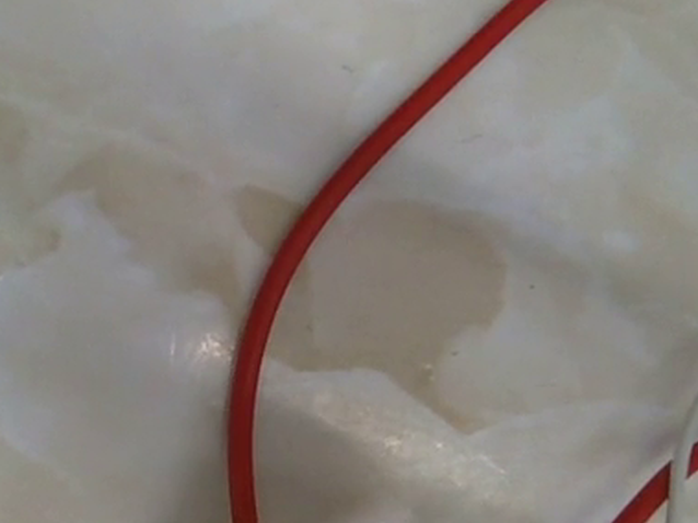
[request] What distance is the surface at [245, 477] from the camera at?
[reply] About 9.1 cm.
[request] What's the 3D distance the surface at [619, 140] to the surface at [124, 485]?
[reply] About 8.4 cm.
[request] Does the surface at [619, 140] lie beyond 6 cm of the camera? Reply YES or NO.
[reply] YES.
